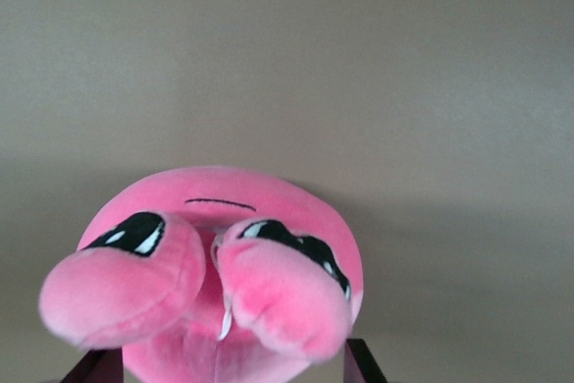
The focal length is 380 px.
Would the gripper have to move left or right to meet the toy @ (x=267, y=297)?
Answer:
right
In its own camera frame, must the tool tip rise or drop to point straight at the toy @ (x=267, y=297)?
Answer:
up
